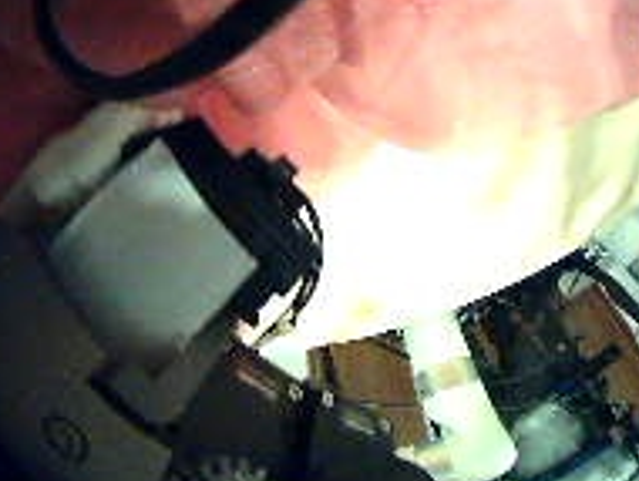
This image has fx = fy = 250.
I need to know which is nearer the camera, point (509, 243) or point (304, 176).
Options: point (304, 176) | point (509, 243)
point (304, 176)
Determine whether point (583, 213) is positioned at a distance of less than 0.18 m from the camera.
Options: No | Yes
No
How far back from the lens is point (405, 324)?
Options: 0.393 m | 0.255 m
0.393 m
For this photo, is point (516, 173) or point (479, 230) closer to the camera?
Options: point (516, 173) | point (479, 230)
point (516, 173)
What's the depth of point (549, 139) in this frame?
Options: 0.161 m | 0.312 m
0.161 m
